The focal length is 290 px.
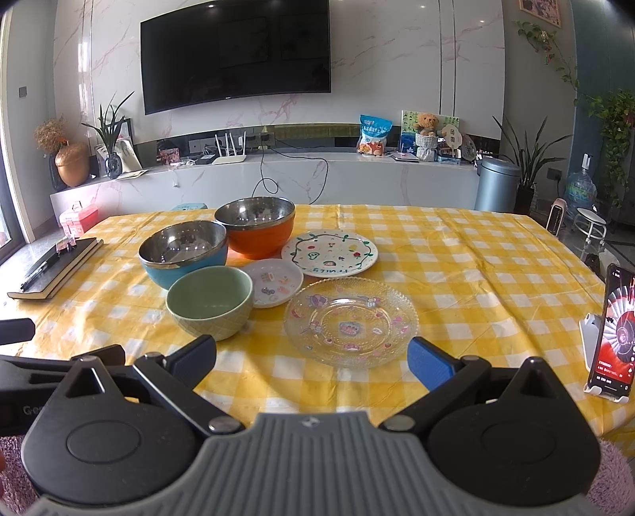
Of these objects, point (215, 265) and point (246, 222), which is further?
point (246, 222)

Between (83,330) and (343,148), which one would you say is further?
(343,148)

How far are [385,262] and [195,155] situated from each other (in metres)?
1.851

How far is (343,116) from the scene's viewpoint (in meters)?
1.705

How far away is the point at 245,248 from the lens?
1.464 feet

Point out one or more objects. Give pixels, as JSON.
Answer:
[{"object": "phone", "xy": [613, 334]}, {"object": "glass plate", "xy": [351, 320]}]

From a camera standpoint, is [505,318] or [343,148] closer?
[505,318]

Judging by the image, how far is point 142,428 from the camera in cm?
4.9

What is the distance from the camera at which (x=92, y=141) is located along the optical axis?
1748 mm

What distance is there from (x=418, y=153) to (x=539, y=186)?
3.818 feet

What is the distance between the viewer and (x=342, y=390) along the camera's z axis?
0.266 metres

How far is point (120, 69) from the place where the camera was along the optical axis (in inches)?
57.42

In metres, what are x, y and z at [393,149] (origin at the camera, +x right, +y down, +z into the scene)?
(0.533, -0.782, 1.811)

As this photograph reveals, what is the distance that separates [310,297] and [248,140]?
169.6 centimetres

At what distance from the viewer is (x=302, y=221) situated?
604mm

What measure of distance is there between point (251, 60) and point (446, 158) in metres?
1.353

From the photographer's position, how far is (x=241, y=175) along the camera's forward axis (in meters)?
1.670

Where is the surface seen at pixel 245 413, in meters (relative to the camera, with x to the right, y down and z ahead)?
(-0.061, 0.133, 0.244)
